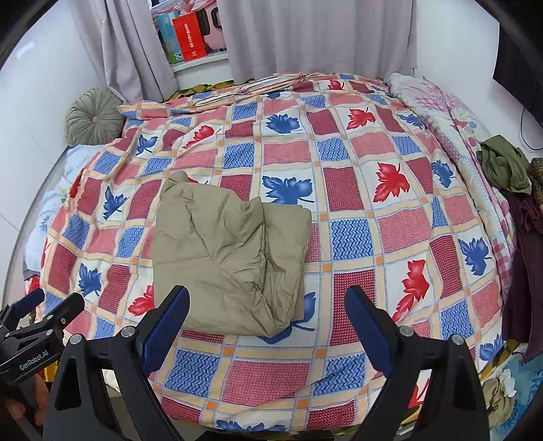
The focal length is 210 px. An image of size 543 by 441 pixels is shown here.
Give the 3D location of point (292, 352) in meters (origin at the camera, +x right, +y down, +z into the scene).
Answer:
(0.050, 0.227, 0.343)

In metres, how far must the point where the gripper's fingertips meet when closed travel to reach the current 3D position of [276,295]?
0.209

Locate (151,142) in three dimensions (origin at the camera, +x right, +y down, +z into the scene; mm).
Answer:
(-459, -358, 694)

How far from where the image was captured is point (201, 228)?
36.9 centimetres

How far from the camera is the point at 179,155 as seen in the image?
643mm

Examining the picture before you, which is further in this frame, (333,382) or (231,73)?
(231,73)

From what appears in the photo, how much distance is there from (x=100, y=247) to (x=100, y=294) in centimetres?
16.2

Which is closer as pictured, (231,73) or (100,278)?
(100,278)

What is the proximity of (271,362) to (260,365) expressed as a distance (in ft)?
0.069

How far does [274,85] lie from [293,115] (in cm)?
24.4

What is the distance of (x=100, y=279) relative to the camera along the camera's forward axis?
0.470 meters

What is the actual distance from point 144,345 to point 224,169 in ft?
2.004

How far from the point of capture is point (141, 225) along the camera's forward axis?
53.2 centimetres

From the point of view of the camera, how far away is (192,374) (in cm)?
32.5

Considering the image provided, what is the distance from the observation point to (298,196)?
535 millimetres

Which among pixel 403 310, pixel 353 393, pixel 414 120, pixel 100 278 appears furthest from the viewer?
pixel 414 120

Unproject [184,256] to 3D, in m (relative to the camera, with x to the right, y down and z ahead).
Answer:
(-0.149, 0.044, 0.358)

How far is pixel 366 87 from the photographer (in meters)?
0.760

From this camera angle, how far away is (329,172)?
22.05 inches

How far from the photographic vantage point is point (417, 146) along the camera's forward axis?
545mm

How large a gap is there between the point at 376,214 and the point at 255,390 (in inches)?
19.05

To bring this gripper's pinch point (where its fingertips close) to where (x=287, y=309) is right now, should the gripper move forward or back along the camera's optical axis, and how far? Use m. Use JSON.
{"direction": "forward", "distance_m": 0.186}

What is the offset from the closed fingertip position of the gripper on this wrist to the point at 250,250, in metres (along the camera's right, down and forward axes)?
(-0.028, -0.006, 0.227)

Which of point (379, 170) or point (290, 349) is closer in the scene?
point (290, 349)

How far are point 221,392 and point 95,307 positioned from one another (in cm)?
42.9

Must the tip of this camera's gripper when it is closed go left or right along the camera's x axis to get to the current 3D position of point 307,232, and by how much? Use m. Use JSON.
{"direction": "right", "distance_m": 0.072}

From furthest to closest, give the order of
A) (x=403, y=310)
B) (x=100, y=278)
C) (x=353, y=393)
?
(x=100, y=278) → (x=403, y=310) → (x=353, y=393)
